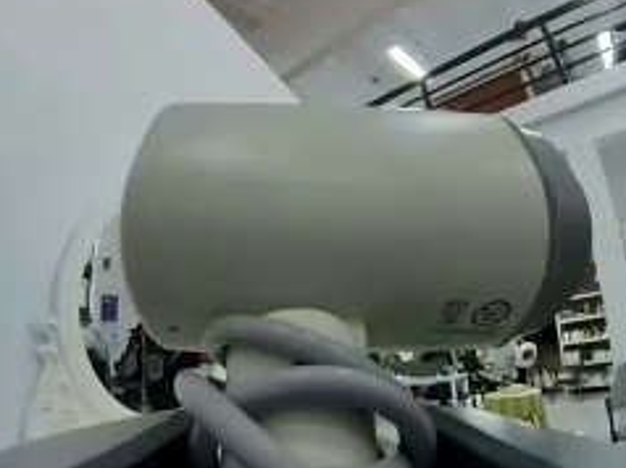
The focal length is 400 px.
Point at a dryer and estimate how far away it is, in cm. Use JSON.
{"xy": [348, 224], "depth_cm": 10.4}
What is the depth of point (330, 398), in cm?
8.8
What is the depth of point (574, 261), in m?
0.107
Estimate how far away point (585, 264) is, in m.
0.109
